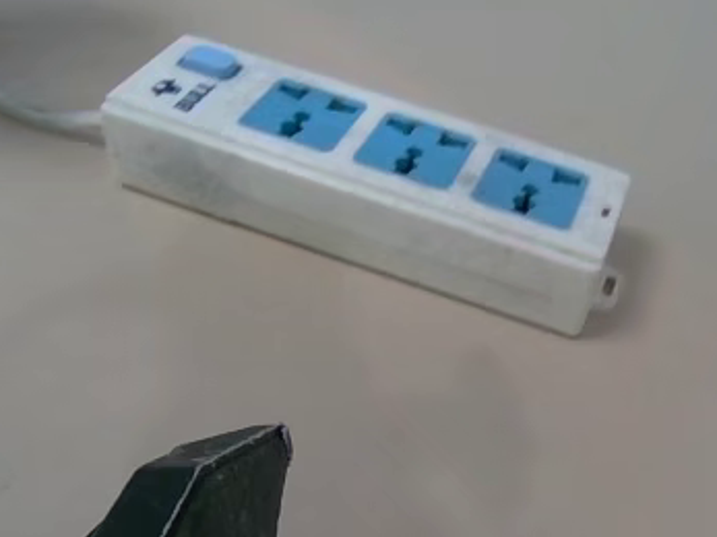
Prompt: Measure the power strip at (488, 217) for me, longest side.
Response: about 0.172 metres

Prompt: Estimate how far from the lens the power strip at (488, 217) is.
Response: about 0.261 metres

